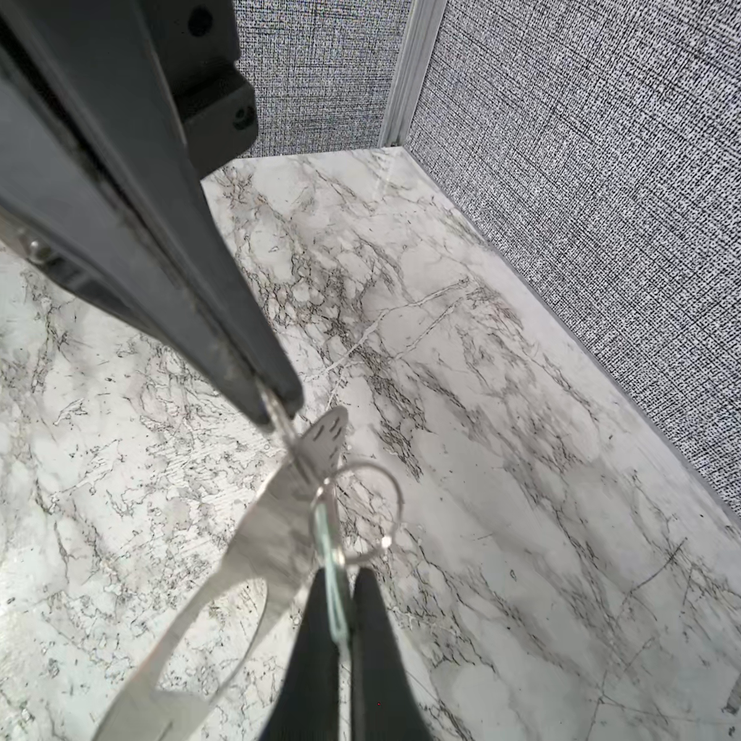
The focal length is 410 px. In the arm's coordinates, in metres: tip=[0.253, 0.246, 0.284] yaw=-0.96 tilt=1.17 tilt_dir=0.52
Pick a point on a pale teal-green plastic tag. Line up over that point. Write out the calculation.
Pale teal-green plastic tag: pixel (333, 599)
Where the gripper would land: (263, 680)
Offset right in the picture ~ -0.005 m, after correcting for the viewing angle (in raw pixels, the point is right of the landing spot)
Offset up in the picture ~ -0.004 m
Picture right, in the arm's axes = (cos(yaw), sin(yaw)) = (cos(-0.96), sin(-0.96)) = (0.574, -0.819)
Picture up, in the arm's axes = (-sin(yaw), cos(yaw)) = (0.819, 0.574)
Move = offset right * picture right + offset up * picture up = -0.005 * (0.574, -0.819) + (-0.004) * (0.819, 0.574) = (-0.006, 0.002) m
Goal = tip + move = (0.253, 0.246) + (-0.006, 0.002) = (0.247, 0.248) m
Length of the move = sqrt((-0.006)**2 + 0.002**2) = 0.006 m
Lined up to begin with (within 0.02 m)? 0.006 < 0.02, so yes
